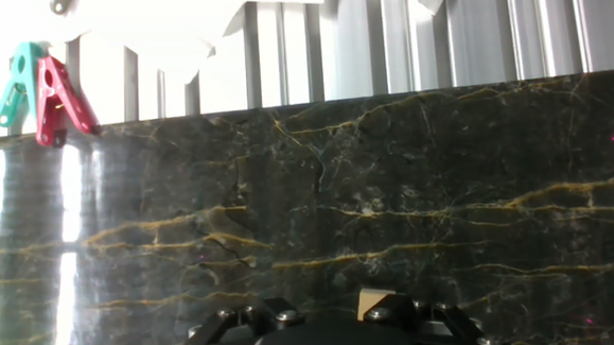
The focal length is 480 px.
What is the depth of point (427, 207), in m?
0.280
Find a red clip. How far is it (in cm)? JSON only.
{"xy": [57, 98], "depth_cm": 29.9}
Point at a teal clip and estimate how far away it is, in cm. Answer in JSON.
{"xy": [22, 85], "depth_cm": 30.3}
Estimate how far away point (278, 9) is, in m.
0.306
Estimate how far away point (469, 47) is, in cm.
29.3
